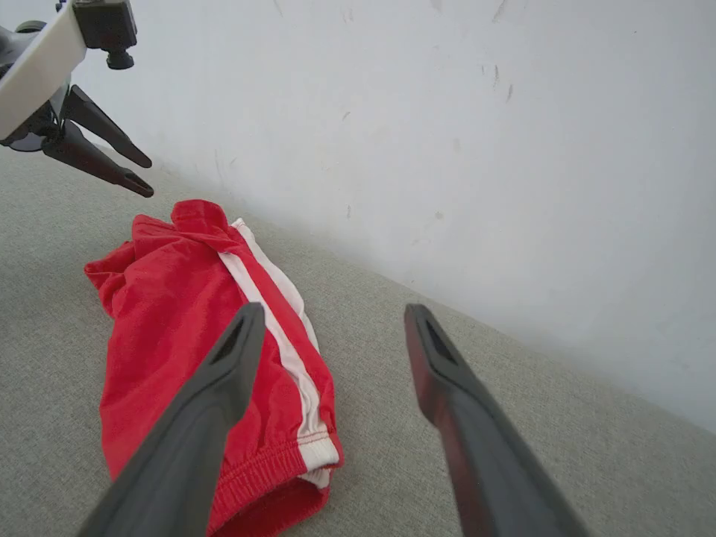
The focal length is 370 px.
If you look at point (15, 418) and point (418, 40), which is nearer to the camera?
point (15, 418)

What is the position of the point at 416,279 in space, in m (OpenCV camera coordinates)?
(0.077, 0.014, 0.493)

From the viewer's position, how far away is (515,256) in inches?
16.12

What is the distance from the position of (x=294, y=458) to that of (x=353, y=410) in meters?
0.08

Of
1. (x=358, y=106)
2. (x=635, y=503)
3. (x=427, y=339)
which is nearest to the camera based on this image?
(x=427, y=339)

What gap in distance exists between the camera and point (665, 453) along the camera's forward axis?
0.987 feet

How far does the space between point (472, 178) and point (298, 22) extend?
0.24 metres

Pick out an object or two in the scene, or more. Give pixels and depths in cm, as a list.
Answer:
- garment (174,336): 25.2 cm
- pale wall (495,150): 35.6 cm

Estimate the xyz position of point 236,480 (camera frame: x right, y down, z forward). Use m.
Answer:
(-0.058, 0.102, 0.172)

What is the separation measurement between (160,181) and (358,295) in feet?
1.03

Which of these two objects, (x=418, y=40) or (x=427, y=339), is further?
(x=418, y=40)

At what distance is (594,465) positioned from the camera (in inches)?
10.80

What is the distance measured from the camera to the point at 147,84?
54.1 cm

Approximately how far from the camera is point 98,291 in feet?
0.96

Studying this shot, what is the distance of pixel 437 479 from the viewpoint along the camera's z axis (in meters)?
0.24

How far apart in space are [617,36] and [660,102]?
2.39 inches

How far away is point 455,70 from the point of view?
33.5 centimetres

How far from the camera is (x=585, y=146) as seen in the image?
323 mm
